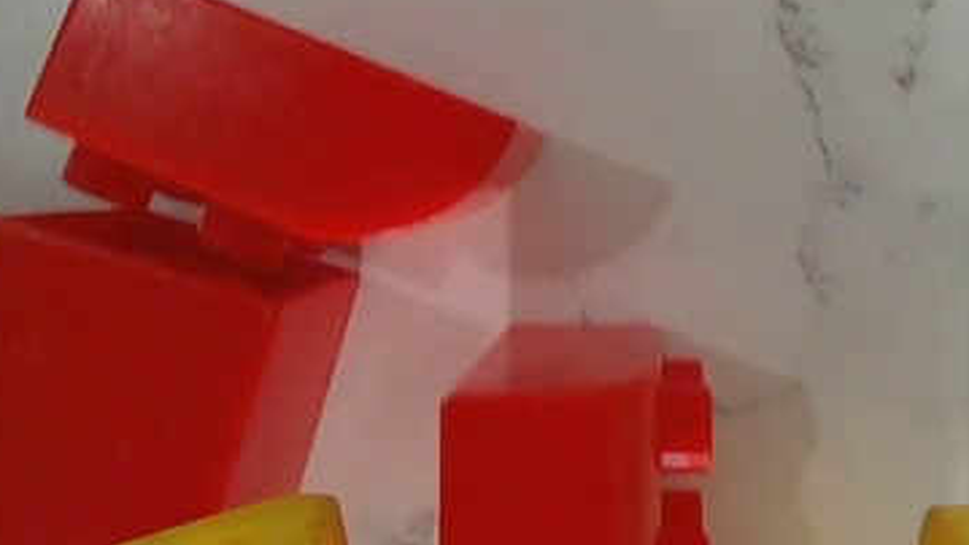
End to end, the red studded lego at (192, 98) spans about 4.3 cm.
